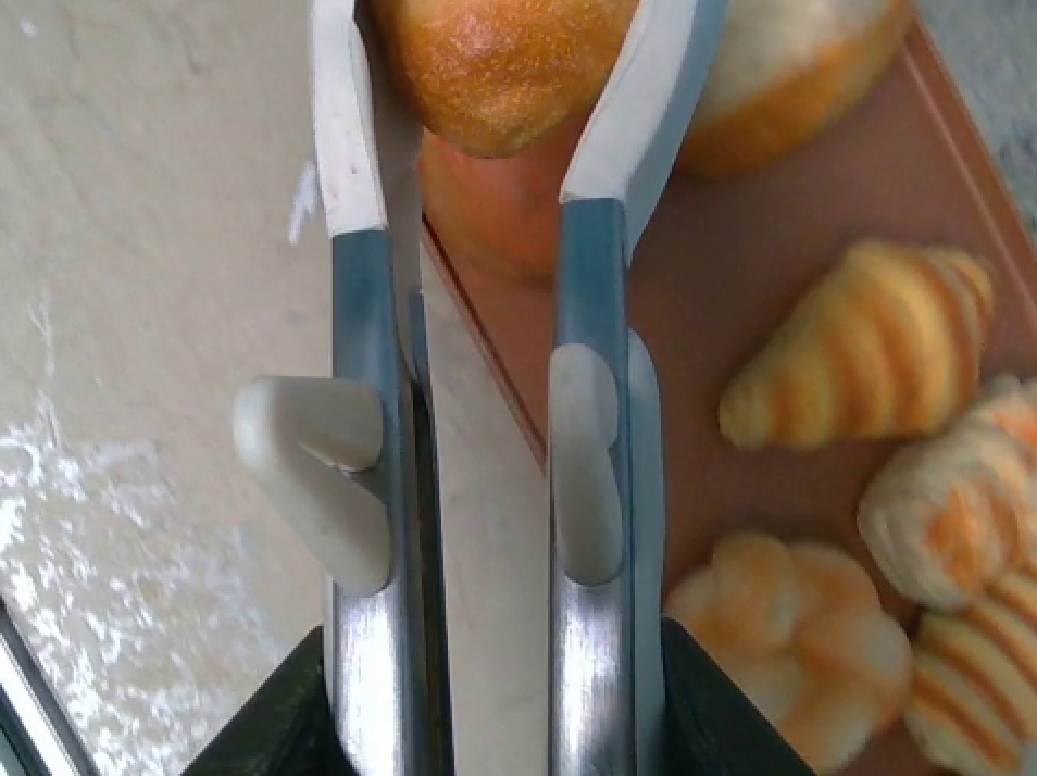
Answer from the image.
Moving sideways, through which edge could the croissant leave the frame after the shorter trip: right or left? Right.
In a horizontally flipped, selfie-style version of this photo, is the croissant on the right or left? Left.
